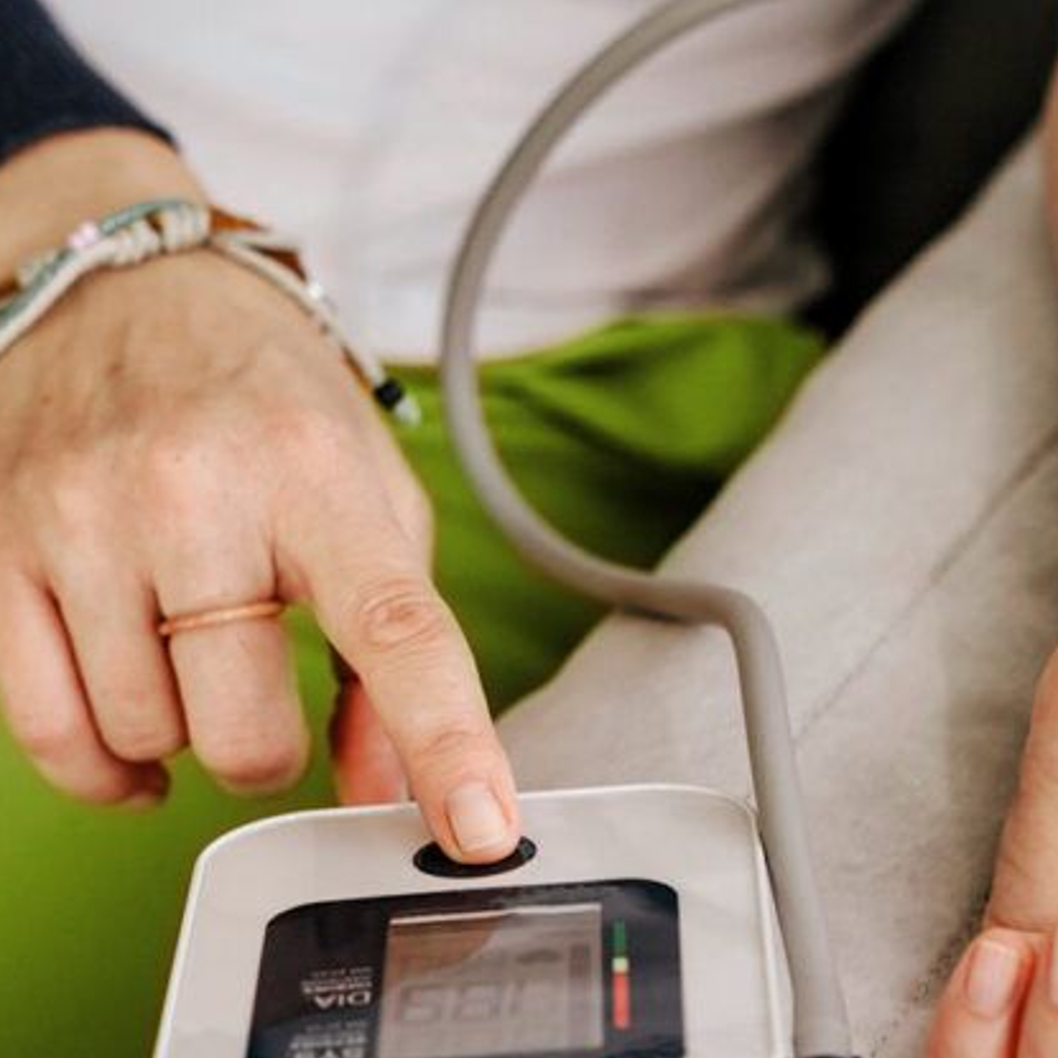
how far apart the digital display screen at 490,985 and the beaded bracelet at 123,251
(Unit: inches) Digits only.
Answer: 7.2
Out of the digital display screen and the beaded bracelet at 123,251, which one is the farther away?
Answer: beaded bracelet
